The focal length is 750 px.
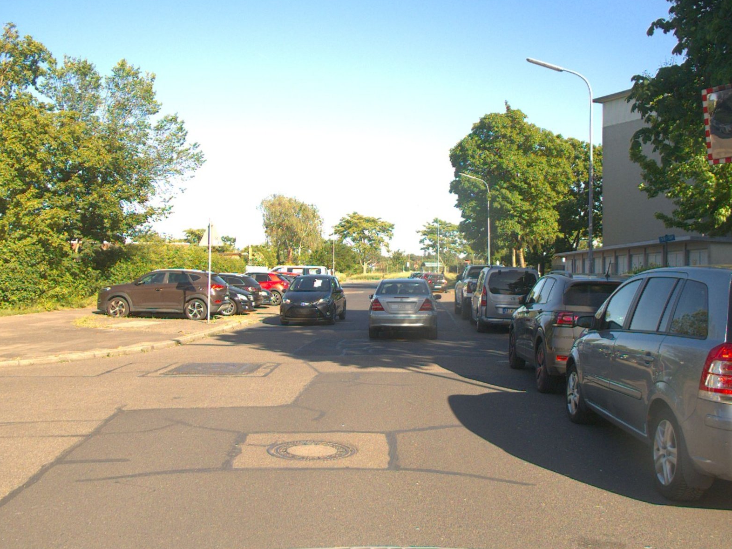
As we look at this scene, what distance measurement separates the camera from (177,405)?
884cm

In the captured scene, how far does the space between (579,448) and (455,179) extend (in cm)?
6123

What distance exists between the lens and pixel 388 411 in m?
8.37

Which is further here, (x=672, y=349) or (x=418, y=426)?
(x=418, y=426)

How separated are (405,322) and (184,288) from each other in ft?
34.2

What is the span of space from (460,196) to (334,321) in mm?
42408

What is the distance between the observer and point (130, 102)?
32.1 metres

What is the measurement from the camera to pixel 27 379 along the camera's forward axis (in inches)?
452

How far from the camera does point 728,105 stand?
9576 mm

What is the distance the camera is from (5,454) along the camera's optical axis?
650cm

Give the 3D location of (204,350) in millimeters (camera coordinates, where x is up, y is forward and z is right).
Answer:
(-1511, 15687, -3375)

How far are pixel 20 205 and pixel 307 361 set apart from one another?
51.9 feet

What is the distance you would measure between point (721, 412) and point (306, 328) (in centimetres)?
1723

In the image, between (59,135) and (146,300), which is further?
(59,135)

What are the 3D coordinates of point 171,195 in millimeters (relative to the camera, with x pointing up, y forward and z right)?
(3367, 33306, -8687)

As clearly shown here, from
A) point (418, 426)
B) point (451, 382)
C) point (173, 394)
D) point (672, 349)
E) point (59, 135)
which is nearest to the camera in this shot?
point (672, 349)

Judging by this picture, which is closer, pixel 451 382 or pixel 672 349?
pixel 672 349

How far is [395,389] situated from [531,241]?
65.4 meters

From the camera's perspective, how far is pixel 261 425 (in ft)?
24.8

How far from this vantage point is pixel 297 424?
7.62 m

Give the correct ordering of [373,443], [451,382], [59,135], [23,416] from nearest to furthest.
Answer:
[373,443] → [23,416] → [451,382] → [59,135]

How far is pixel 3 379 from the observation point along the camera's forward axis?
11315 millimetres

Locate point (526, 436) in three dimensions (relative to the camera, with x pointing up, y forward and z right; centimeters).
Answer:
(-144, 705, 150)
